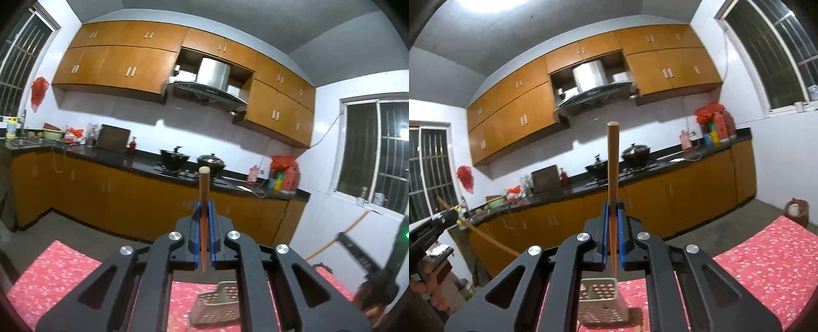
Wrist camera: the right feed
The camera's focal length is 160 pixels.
What's the camera's distance to the surface at (x=653, y=62)? -> about 4.7 ft
Tell me the distance from the viewpoint to the surface at (x=699, y=136). -> about 6.0 ft
How far does the camera sit from the surface at (x=698, y=162)? -> about 4.3 ft
How far does the surface at (x=550, y=53) lie from the point of view of this shot? -> about 4.8 ft
what is distance of the surface at (x=635, y=151) to the camera -> about 5.0 ft
Quick check: how far is the surface at (x=528, y=131) from the surface at (x=698, y=162)? -> about 5.9 ft
camera to the surface at (x=528, y=131) distance pls -> about 5.2 ft
How far does the camera sit from the surface at (x=720, y=74)? -> about 4.5 ft
